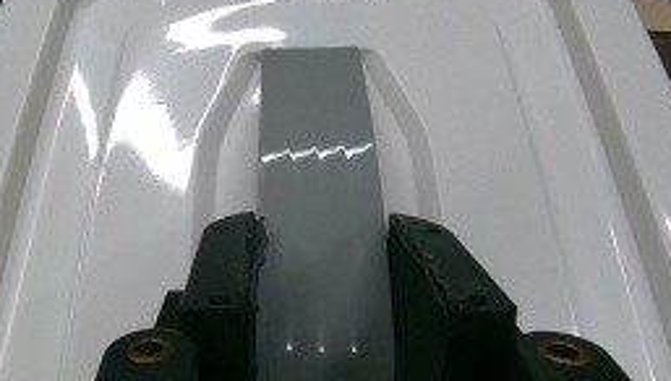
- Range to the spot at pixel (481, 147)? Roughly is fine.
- ~129 mm
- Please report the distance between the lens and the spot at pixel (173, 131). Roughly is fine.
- ~126 mm
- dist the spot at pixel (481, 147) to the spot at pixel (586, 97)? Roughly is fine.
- ~32 mm
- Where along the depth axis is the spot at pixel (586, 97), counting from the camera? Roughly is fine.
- ~141 mm
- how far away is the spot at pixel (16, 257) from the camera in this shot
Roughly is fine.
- ~103 mm
